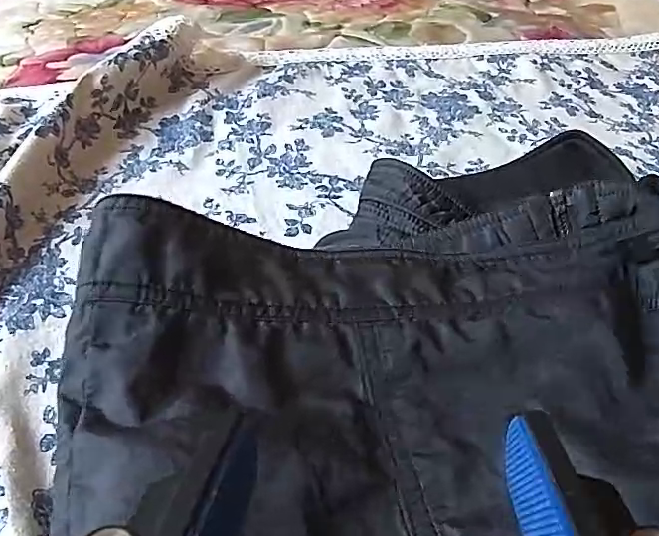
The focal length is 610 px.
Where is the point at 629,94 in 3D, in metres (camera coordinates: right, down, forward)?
(0.303, -0.178, 0.552)

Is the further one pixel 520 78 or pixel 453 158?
pixel 520 78

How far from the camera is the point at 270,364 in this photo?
0.210m

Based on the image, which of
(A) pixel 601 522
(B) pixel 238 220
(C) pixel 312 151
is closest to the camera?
(A) pixel 601 522

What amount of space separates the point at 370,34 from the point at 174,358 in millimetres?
554

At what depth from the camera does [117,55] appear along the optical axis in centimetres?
45.4

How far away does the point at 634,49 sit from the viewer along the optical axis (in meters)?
0.657

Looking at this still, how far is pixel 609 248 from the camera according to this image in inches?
9.39

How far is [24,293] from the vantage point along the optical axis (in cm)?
29.0

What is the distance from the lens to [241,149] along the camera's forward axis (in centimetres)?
43.1

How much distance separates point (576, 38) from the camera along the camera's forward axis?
69.5 cm

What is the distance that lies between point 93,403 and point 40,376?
0.075 metres

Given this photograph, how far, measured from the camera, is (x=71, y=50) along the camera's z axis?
2.029ft

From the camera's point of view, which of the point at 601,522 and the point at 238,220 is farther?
the point at 238,220

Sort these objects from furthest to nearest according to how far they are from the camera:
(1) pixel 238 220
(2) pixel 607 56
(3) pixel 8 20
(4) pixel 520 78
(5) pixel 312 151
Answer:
(3) pixel 8 20
(2) pixel 607 56
(4) pixel 520 78
(5) pixel 312 151
(1) pixel 238 220

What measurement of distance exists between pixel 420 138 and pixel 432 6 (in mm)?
426

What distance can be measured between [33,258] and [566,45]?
0.613m

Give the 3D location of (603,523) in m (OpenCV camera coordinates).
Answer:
(0.039, 0.037, 0.076)

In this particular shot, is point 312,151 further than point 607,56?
No

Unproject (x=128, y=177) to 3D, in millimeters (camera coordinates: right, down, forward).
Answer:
(-136, -60, 394)

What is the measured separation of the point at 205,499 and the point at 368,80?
1.639 ft

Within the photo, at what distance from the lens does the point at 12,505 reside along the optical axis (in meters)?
0.191

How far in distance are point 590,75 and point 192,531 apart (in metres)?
0.635
